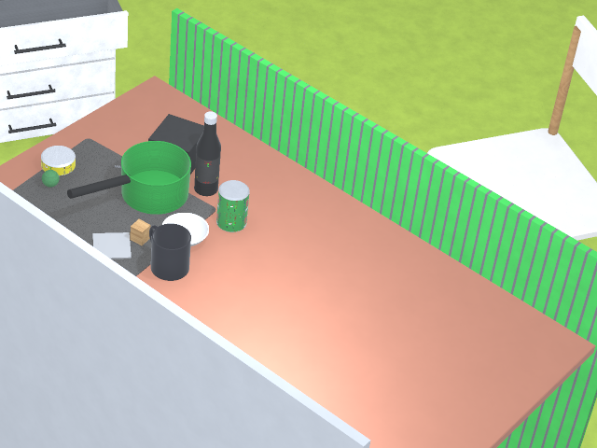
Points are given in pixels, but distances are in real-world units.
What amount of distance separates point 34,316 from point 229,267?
0.589 metres

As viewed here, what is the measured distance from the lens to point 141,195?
12.206 feet

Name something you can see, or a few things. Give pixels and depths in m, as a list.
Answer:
- tile [113,245]: 3.656 m
- block [140,231]: 3.643 m

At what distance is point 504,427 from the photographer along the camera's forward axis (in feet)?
10.976

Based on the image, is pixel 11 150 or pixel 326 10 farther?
pixel 326 10

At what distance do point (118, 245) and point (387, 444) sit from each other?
2.734ft

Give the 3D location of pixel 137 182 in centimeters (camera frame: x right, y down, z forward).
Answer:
(-38.6, -10.0, 369.8)

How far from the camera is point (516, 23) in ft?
18.533

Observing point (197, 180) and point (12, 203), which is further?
point (197, 180)

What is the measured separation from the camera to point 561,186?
4.242 metres

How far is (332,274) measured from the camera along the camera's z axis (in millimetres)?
3656

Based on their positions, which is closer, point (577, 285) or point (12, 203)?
point (12, 203)

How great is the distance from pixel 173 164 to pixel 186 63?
43.8cm

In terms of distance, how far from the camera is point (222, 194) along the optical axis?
3.671m

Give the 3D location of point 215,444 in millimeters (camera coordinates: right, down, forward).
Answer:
(-161, 426, 2972)

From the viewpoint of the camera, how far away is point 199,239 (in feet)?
12.114

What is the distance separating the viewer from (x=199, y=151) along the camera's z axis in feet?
12.285

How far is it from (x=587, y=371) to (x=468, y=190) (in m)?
0.522
